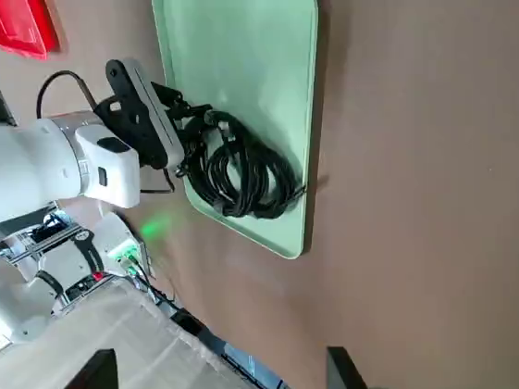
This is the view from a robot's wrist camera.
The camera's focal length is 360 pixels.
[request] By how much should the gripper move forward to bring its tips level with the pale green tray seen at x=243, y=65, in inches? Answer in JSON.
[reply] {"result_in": 12.7}
